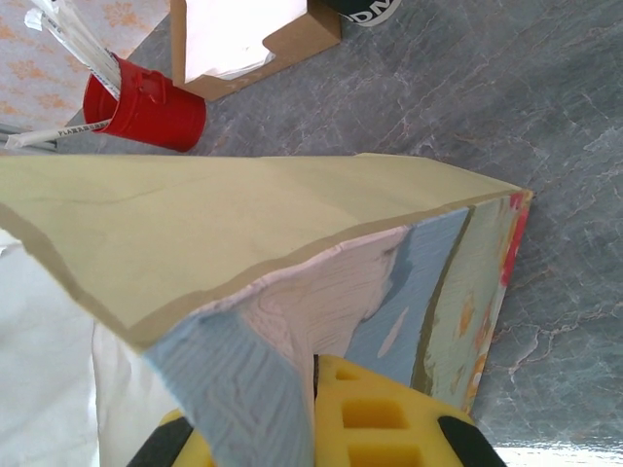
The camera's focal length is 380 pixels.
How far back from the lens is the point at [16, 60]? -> 64.4 cm
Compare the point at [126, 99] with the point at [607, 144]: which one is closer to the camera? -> the point at [607, 144]
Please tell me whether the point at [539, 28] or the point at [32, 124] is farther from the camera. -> the point at [32, 124]
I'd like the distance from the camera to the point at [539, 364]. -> 26.9 cm
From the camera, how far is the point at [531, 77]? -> 28.1 cm
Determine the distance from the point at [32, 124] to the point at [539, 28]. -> 94.5 cm
